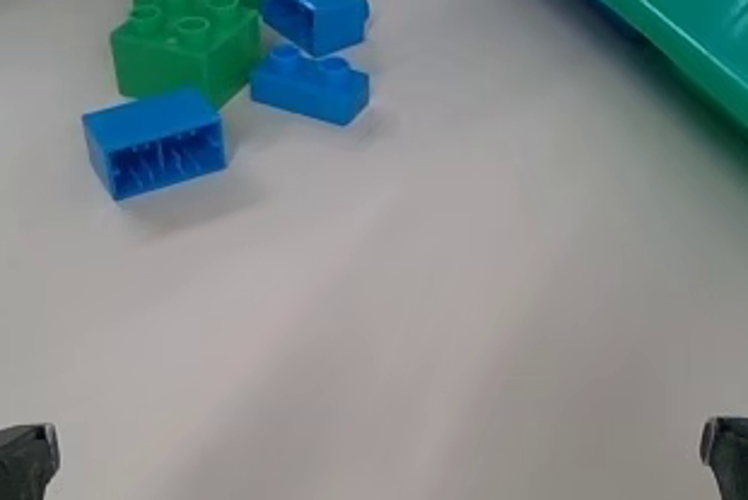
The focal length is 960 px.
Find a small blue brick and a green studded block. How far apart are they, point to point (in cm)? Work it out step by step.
Small blue brick: pixel (319, 88), depth ≈ 25.7 cm
Green studded block: pixel (191, 39), depth ≈ 25.5 cm
Difference across the image ≈ 3.6 cm
Depth difference = 25.7 − 25.5 = 0.2 cm
Total distance = √(difference across the image² + depth difference²) = √(3.6² + 0.2²) = 3.6 cm
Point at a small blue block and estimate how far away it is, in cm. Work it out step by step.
Location: (148, 143)
Opposite edges: (93, 159), (220, 127)
Apparent size = √((220 − 93)² + (159 − 127)²) = 131 px
Physical size ≈ 3.3 cm
Distance from the camera = focal length × physical size / apparent size = 960 × 3.3 / 131 = 24.2 cm
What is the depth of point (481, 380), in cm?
19.1
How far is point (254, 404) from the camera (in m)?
0.19
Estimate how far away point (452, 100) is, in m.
0.27
